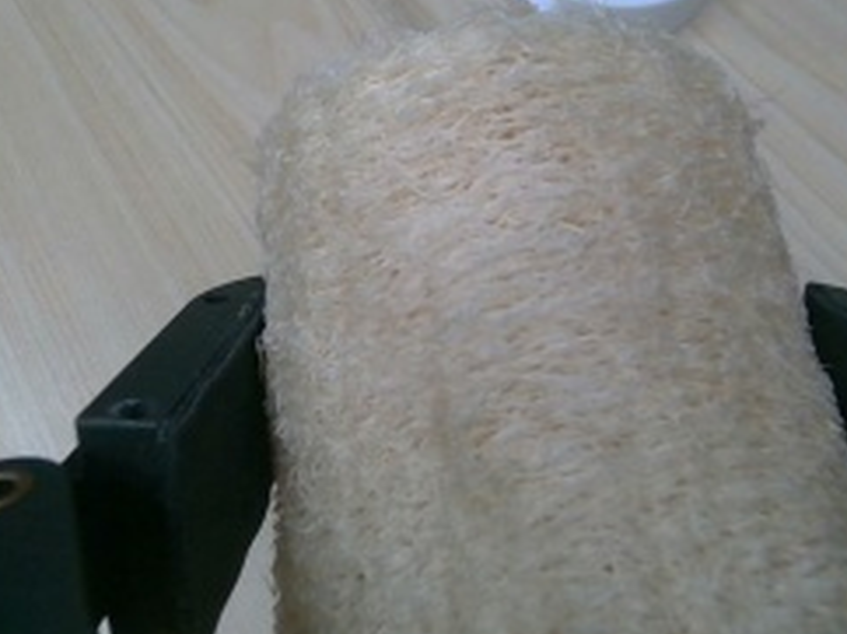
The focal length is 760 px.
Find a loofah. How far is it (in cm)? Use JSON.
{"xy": [572, 499], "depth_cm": 6.3}
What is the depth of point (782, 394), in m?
0.07
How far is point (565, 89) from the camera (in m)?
0.08
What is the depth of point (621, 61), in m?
0.08
